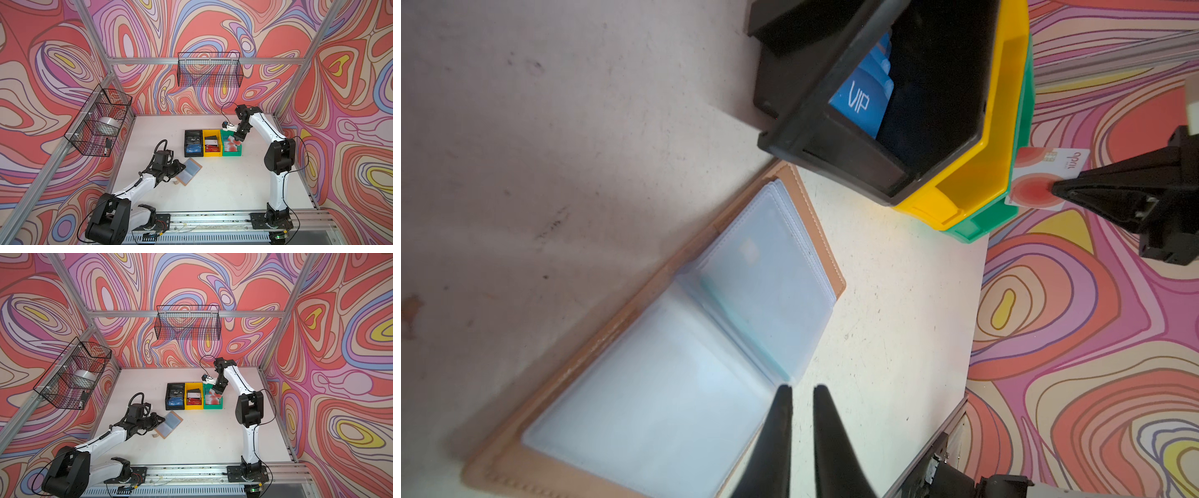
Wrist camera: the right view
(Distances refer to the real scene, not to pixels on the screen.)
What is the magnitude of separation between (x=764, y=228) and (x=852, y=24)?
85 mm

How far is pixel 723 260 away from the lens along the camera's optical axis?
4.87 inches

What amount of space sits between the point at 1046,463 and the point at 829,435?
0.817 meters

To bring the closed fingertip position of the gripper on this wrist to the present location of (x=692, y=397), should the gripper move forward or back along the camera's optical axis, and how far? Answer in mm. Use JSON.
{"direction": "forward", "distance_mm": 30}

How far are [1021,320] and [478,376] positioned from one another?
823mm

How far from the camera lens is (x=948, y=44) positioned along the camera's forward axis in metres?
0.176

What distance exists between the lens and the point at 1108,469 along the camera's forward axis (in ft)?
1.722

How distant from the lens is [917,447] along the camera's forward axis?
1.373 feet

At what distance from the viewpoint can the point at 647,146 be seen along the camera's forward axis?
0.106 metres

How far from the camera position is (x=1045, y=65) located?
63.4 cm

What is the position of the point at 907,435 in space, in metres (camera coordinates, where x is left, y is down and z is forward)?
(-0.141, 0.243, 0.376)

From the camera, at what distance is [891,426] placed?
328 mm

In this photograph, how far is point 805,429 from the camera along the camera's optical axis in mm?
205

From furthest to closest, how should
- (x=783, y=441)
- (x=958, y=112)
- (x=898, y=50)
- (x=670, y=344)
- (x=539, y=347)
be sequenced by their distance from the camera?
(x=898, y=50), (x=958, y=112), (x=670, y=344), (x=539, y=347), (x=783, y=441)

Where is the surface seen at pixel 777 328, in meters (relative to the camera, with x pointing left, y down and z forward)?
(0.013, 0.044, 0.153)

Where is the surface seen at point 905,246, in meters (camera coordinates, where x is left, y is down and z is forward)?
(-0.111, 0.002, 0.299)

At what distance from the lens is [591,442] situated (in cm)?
9.7

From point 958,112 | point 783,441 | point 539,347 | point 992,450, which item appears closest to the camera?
point 783,441

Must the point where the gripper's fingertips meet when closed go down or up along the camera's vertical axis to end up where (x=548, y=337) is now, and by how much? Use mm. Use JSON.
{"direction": "up", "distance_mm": 22}

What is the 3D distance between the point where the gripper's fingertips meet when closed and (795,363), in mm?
72

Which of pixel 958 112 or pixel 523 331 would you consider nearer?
pixel 523 331

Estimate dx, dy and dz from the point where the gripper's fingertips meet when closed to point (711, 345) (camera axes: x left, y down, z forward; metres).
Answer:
(0.041, -0.007, 0.033)

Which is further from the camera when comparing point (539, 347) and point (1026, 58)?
point (1026, 58)

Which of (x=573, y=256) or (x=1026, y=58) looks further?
(x=1026, y=58)

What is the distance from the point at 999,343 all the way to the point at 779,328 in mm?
718

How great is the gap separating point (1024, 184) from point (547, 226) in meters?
0.396

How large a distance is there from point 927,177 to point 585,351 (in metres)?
0.192
